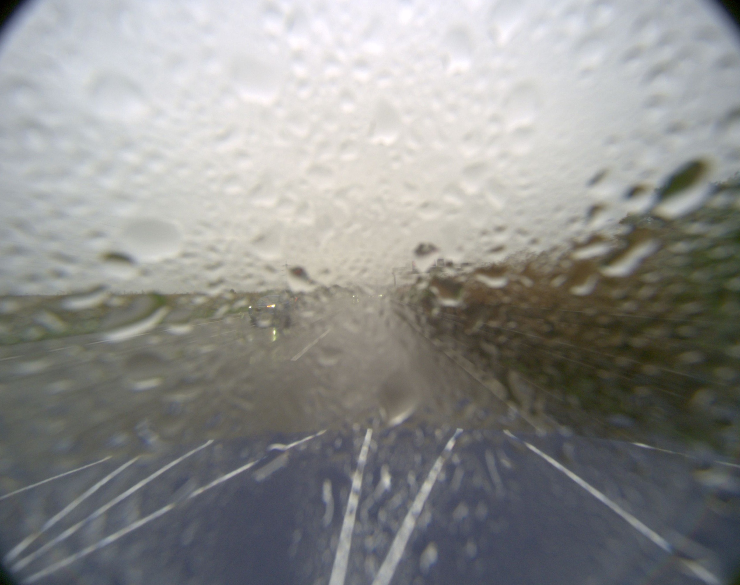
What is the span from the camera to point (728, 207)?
20.1m

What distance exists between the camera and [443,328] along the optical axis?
10.5m

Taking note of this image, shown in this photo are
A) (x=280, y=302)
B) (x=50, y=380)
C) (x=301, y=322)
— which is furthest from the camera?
(x=280, y=302)

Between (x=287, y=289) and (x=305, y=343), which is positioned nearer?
(x=305, y=343)

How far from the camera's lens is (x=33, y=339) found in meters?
11.2

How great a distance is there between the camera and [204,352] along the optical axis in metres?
8.03

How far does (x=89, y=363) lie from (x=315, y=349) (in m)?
6.01

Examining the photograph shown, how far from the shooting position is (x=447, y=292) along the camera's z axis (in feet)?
39.2

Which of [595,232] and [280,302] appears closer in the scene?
[595,232]

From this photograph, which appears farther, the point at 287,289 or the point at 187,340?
the point at 287,289

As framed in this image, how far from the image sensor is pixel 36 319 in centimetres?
1379

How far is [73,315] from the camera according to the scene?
15893mm

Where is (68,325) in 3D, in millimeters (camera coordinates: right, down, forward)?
(-16787, 1841, 14777)

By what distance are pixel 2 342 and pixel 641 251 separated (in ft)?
64.6

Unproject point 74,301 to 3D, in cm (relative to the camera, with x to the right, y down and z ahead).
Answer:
(-2023, 66, 1819)

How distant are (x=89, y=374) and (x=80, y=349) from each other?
5.22 meters

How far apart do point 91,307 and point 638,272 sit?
85.3 feet

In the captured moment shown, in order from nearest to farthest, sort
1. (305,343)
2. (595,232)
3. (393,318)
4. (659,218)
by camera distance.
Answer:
(595,232)
(305,343)
(393,318)
(659,218)

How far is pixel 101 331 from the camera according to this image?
1392 cm

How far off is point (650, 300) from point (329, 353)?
6.53 metres

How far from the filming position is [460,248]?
59.0m

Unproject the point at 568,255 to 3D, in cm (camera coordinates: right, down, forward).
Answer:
(380, -71, 509)

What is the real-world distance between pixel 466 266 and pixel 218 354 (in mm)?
58643
